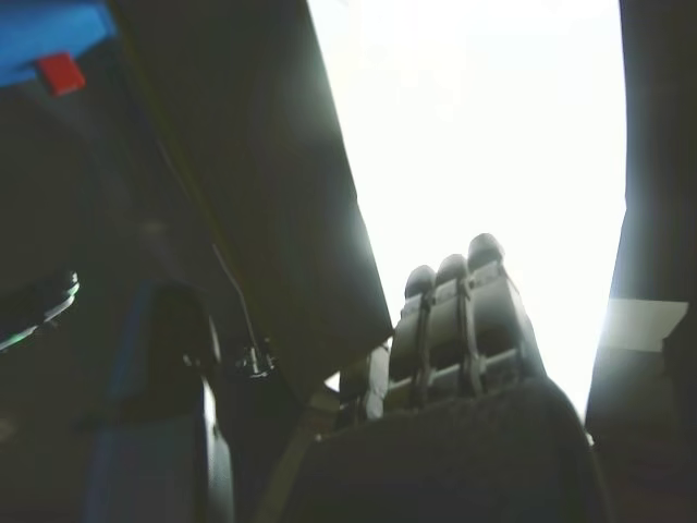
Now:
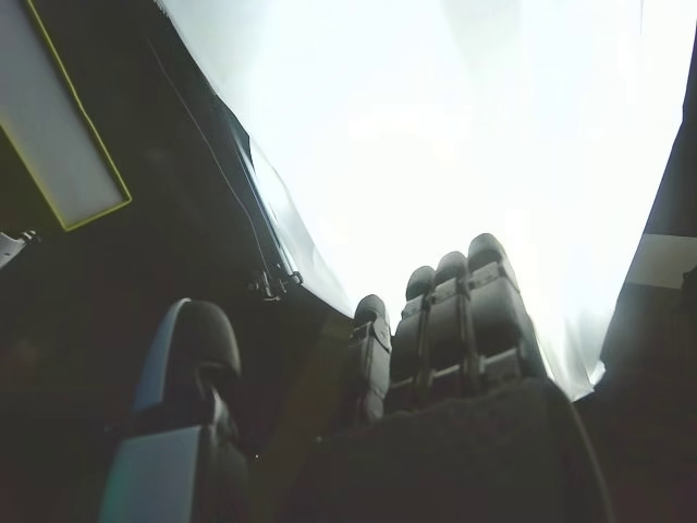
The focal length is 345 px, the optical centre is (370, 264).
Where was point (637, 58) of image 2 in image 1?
[578, 165]
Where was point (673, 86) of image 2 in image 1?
[612, 186]
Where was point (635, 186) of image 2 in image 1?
[592, 269]
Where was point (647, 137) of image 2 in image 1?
[596, 227]
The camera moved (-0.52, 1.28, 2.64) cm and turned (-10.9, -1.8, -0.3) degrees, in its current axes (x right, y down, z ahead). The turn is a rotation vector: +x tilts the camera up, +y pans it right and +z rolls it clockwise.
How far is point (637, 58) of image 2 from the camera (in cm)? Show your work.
Same point in image 1: (578, 165)
Lens distortion: too large to triangulate
Estimated depth ≈ 24.1 cm
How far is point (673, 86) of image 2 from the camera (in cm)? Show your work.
Same point in image 1: (612, 186)
Lens distortion: too large to triangulate
Estimated depth ≈ 25.4 cm
